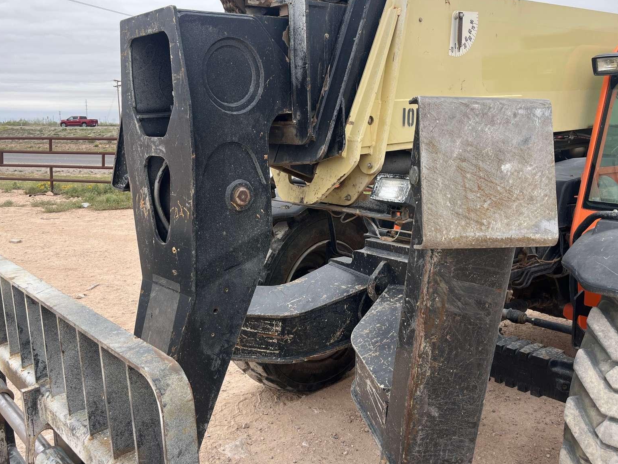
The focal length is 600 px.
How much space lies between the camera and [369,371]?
7.76ft

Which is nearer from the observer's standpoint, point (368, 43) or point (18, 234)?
point (368, 43)

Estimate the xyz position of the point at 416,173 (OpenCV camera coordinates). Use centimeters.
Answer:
(32, -18, 180)

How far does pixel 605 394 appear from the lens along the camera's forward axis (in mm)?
2182

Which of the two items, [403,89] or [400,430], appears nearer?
[400,430]

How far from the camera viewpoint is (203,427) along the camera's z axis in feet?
7.75

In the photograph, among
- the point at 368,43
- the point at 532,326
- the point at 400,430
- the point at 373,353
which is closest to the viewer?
the point at 400,430

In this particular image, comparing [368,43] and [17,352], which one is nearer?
[17,352]

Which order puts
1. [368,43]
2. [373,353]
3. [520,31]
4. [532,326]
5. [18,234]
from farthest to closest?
[18,234] > [532,326] > [520,31] > [368,43] > [373,353]

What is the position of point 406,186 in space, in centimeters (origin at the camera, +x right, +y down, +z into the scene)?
(45, -21, 278)

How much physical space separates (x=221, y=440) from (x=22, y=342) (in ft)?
5.69

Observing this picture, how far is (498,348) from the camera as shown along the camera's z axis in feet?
10.5

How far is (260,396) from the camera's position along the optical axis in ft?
14.3

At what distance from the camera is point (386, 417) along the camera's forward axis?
220 cm

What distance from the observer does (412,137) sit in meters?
3.49

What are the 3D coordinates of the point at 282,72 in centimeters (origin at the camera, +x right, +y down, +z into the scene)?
(-11, -65, 246)

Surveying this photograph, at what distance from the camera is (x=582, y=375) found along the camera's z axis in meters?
2.27

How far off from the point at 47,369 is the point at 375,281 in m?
1.62

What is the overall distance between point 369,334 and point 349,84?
123 cm

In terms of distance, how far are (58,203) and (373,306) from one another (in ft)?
35.1

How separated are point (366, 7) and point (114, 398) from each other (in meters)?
2.15

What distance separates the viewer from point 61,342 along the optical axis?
6.69 ft

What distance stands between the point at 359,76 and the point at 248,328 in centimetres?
142
